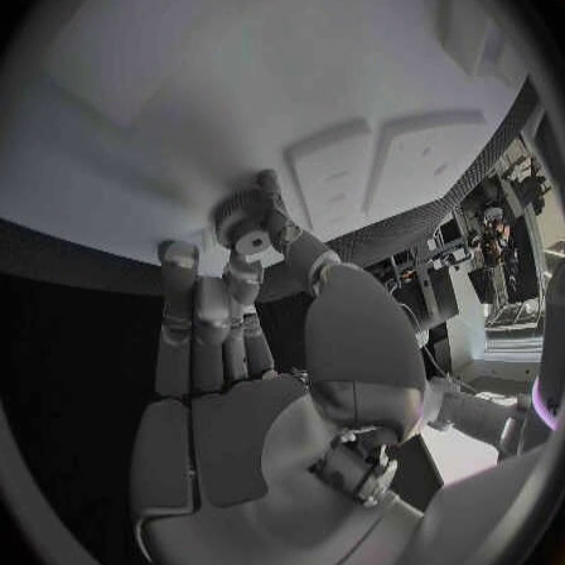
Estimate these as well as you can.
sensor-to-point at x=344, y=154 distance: 0.09 metres
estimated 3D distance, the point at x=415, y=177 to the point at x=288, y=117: 0.14 metres
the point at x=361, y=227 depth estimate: 0.23 metres
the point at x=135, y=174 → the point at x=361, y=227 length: 0.26 metres
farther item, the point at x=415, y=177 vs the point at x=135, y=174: the point at x=415, y=177
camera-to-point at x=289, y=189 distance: 0.12 metres
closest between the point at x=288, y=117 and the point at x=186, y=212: the point at x=288, y=117
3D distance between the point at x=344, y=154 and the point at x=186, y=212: 0.11 metres
